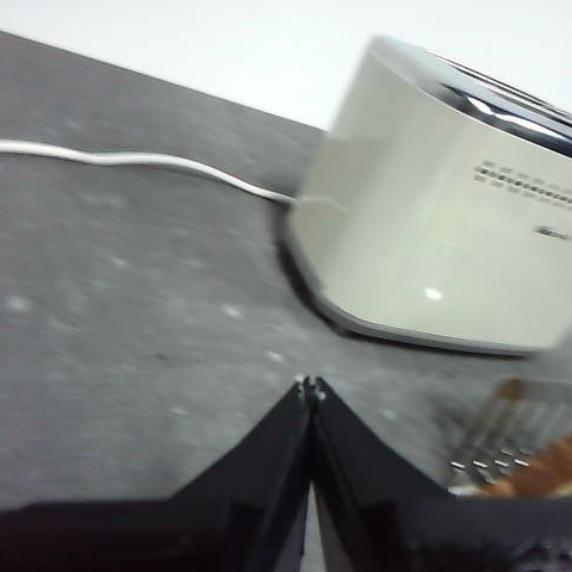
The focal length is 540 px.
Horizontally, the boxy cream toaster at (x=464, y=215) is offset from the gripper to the right.
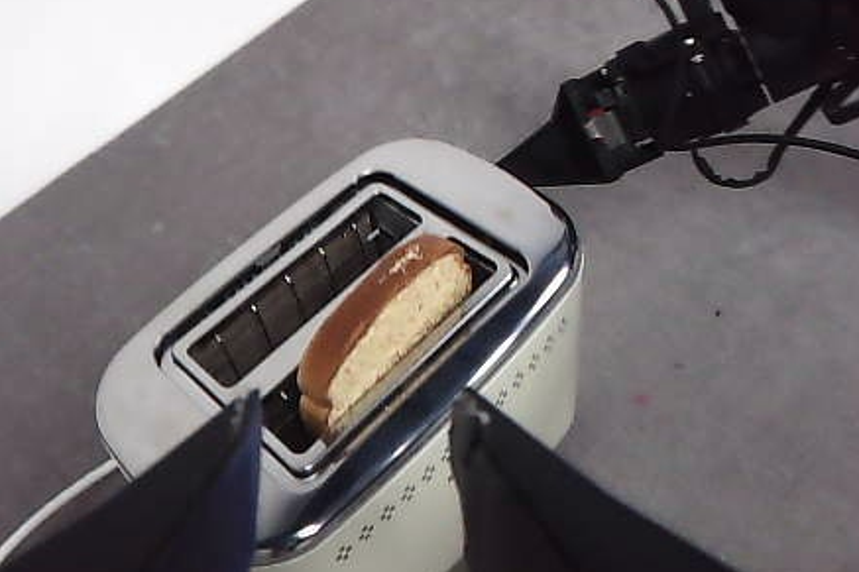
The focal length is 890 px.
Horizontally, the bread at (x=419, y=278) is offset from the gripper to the right.
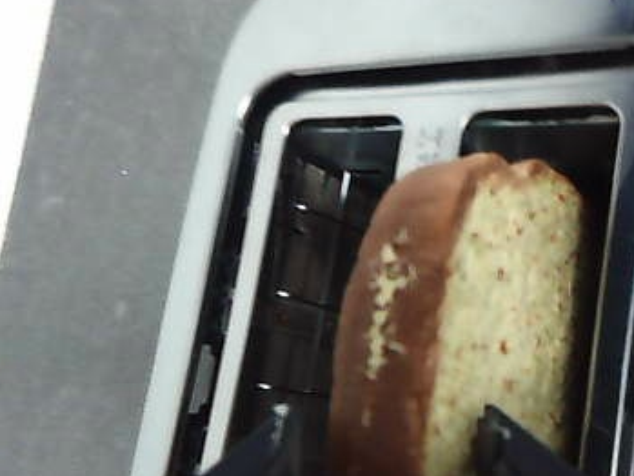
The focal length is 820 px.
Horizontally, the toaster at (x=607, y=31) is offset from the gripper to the right.
